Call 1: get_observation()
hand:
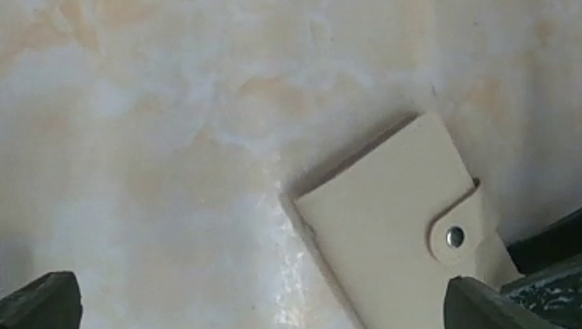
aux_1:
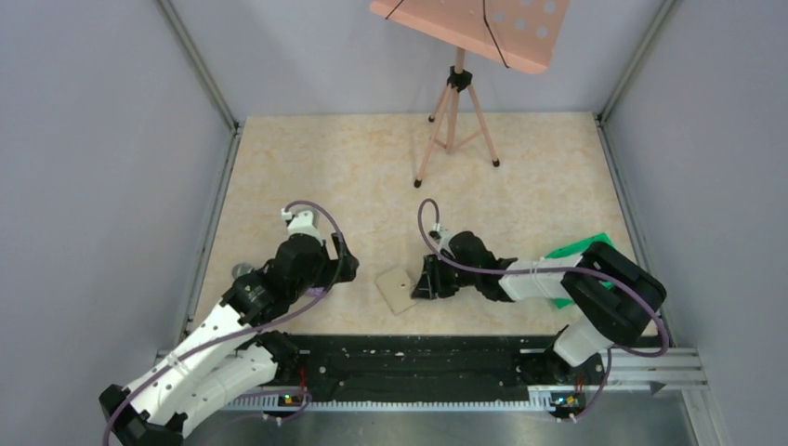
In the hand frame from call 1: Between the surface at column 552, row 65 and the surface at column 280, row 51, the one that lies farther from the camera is the surface at column 552, row 65.
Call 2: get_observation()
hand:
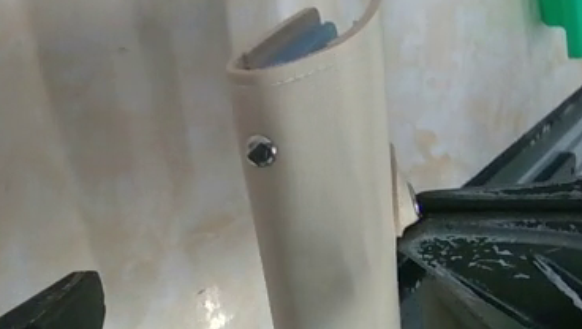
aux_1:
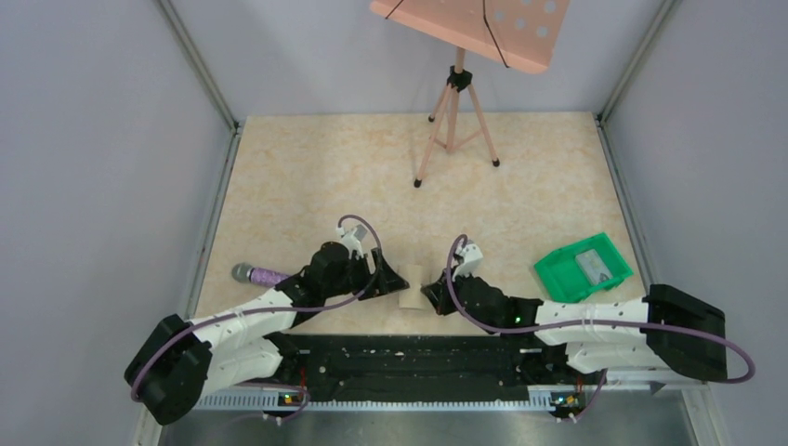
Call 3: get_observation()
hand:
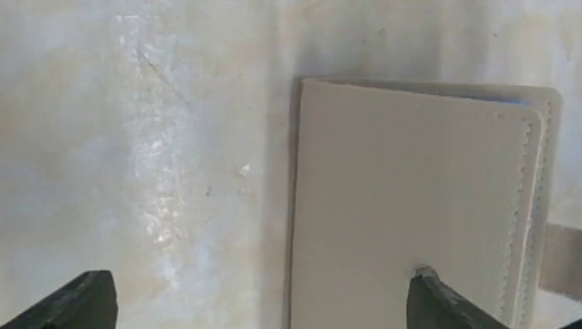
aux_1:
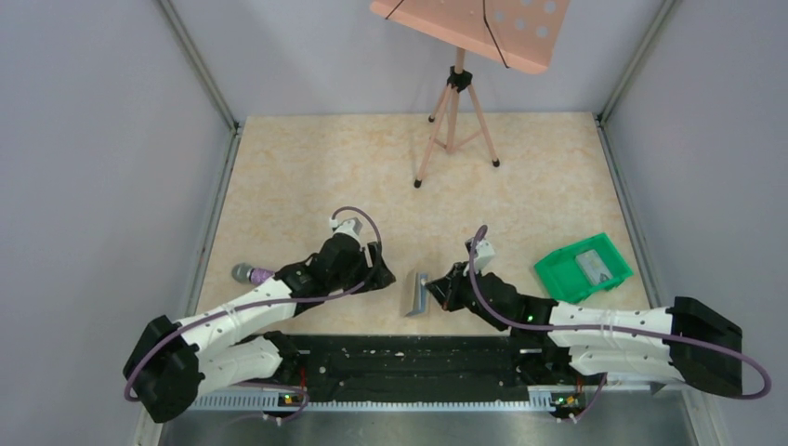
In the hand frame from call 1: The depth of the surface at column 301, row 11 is 30 cm.
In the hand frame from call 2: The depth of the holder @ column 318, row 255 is 15 cm.
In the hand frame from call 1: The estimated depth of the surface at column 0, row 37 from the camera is 25 cm.
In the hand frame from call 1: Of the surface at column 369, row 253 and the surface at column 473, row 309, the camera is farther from the surface at column 369, row 253.
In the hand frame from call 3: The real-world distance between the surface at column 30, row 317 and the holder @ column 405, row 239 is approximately 12 cm.
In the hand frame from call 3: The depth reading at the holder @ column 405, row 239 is 20 cm.
